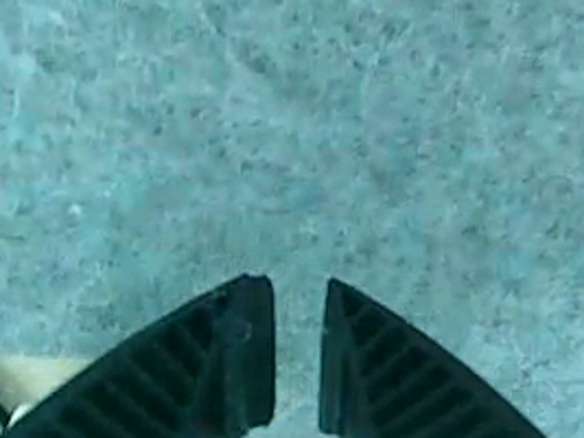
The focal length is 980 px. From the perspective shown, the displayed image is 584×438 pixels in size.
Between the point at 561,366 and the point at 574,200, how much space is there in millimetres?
47

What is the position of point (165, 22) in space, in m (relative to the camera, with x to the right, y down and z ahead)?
(-0.026, -0.040, 0.199)

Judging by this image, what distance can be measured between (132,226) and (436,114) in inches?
2.91

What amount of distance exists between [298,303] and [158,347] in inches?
4.66

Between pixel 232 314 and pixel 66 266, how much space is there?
0.12 metres

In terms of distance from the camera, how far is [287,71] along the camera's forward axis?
202 mm

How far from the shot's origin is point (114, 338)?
0.802ft

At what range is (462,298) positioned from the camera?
230 mm

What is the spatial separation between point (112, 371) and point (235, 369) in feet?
0.05

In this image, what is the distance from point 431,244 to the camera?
0.22 metres

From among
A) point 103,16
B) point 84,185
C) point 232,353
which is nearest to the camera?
point 232,353

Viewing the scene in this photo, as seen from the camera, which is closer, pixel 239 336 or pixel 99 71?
pixel 239 336

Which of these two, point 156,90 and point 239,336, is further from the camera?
point 156,90

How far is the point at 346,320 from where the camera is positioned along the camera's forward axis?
126 mm

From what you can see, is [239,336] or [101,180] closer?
[239,336]

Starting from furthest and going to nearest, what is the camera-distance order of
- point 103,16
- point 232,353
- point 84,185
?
point 84,185, point 103,16, point 232,353

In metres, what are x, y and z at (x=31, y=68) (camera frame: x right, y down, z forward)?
(-0.054, -0.031, 0.208)

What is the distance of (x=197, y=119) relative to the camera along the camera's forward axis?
211mm

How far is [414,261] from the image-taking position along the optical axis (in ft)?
0.74

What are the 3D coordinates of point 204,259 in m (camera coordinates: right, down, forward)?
(-0.020, 0.009, 0.230)

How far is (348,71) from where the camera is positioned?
0.660 ft

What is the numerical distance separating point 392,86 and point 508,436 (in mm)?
112

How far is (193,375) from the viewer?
0.378 ft
